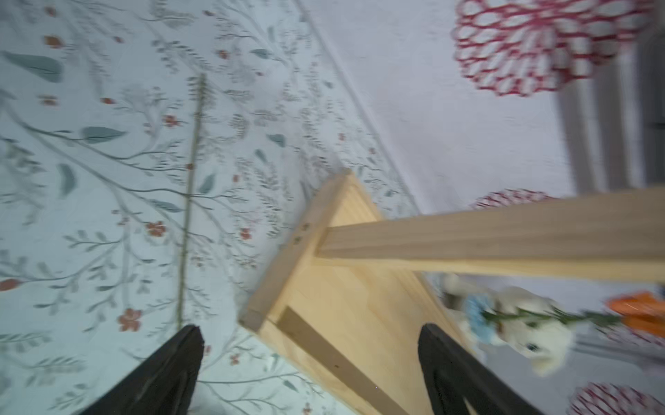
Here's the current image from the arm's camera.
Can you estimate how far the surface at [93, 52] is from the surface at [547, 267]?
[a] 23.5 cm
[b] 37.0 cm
[b]
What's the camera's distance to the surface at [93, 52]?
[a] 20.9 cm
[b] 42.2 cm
[a]
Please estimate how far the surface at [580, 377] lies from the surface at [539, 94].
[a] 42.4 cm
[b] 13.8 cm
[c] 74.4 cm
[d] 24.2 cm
[c]
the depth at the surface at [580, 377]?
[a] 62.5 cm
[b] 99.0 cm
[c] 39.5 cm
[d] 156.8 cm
[a]
